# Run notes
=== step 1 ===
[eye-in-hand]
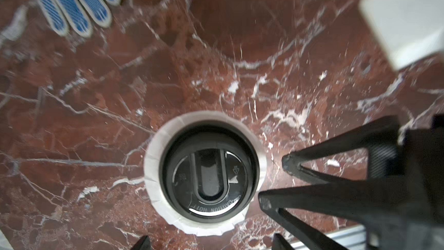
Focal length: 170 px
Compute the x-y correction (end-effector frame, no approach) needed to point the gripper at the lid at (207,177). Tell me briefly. 1 millimetre left and 5 millimetres up, then it's aligned.
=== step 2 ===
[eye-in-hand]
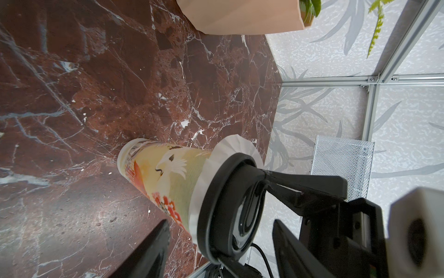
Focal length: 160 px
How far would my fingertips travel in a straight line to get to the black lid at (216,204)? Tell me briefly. I estimate 20 millimetres.
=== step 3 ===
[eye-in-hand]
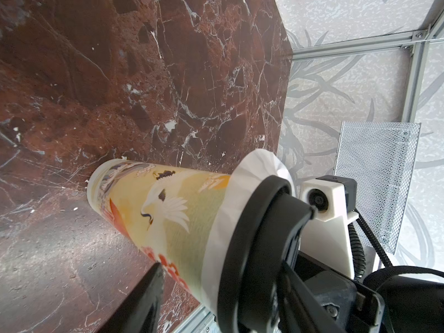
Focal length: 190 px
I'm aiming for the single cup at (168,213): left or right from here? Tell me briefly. Left, no doubt.
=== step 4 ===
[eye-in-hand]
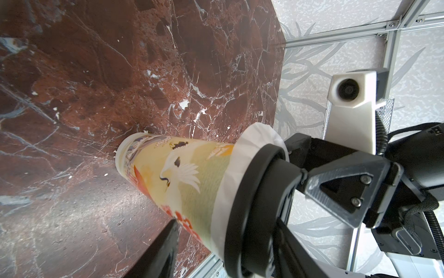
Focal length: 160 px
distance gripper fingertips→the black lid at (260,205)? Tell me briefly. Around 32 millimetres to the black lid at (260,205).
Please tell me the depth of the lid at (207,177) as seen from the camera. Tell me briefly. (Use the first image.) It's about 138 millimetres away.
